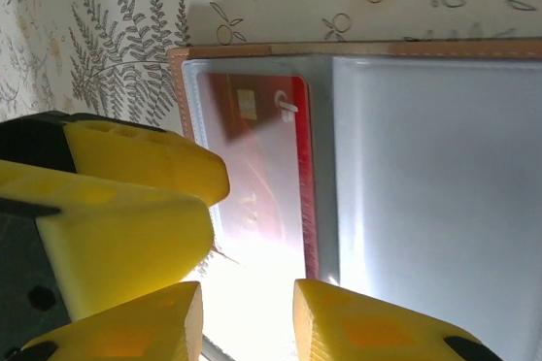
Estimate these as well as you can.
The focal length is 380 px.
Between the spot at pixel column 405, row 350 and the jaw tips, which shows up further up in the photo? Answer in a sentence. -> In the photo, the jaw tips appear further up.
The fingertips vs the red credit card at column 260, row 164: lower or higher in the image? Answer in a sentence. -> In the image, the fingertips appear lower than the red credit card at column 260, row 164.
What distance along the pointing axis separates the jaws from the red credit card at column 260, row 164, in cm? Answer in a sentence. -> Looking down the gripper's axis, the fingertips are behind the red credit card at column 260, row 164 by 6.9 centimetres.
